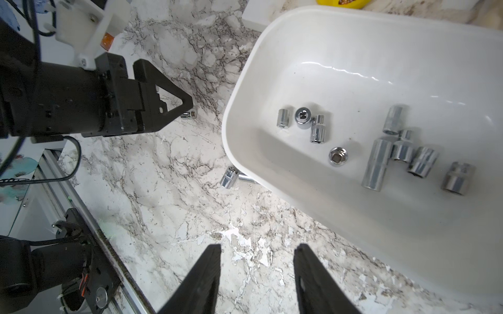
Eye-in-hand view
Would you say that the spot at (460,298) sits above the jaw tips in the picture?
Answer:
No.
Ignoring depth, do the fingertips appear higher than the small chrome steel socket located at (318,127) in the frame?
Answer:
No.
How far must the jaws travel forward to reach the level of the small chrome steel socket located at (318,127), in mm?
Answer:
Looks like 134 mm.
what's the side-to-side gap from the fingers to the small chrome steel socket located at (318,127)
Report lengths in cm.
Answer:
Approximately 7.5 cm to the right.
